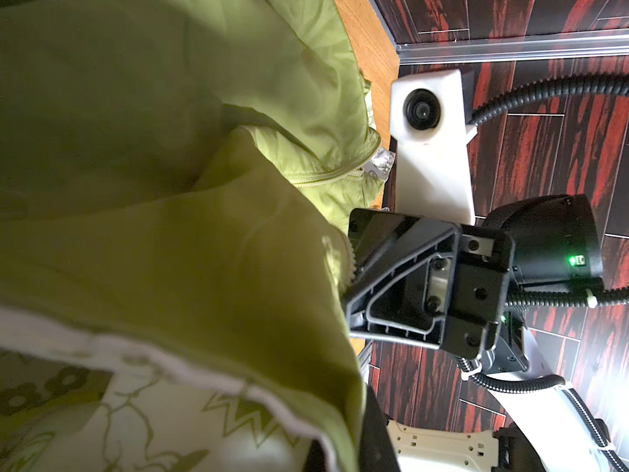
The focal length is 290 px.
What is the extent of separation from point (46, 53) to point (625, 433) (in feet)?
3.328

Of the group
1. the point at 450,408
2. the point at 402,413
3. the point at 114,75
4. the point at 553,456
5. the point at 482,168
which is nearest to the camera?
the point at 114,75

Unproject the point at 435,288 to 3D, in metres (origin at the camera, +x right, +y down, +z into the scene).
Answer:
(0.066, 0.026, 0.152)

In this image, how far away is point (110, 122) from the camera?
6.83 inches

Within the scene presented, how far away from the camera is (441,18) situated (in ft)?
1.894

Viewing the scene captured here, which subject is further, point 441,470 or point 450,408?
point 450,408

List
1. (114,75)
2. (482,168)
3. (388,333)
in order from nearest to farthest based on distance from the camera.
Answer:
(388,333), (114,75), (482,168)

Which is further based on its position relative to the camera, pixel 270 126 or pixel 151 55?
pixel 270 126

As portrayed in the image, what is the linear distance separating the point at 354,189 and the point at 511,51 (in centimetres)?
52.3

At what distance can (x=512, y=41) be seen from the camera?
599 mm

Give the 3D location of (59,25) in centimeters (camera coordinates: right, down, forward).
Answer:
(-11.6, -9.1, 15.2)

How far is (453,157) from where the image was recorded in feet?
0.509

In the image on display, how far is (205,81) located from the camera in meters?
0.216

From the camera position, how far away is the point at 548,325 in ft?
2.038

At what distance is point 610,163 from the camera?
54.6cm

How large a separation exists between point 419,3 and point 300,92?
0.431 metres

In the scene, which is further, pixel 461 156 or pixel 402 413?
pixel 402 413

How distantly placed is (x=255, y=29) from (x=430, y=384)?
84.4 centimetres

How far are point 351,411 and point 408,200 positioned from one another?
0.448 feet

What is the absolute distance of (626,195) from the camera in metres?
0.536

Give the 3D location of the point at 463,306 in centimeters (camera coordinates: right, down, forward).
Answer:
(8.4, 3.7, 15.7)

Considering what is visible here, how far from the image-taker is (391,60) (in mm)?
650

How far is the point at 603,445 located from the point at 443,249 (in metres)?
0.318
